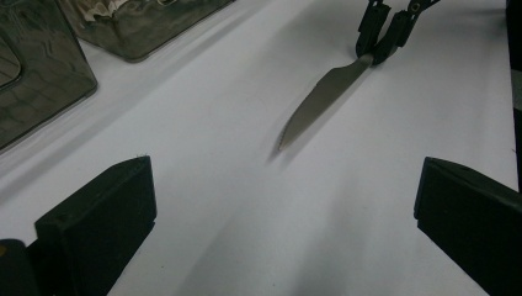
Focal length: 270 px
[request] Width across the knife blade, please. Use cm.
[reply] 1.8
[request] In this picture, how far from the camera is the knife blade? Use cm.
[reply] 20.7
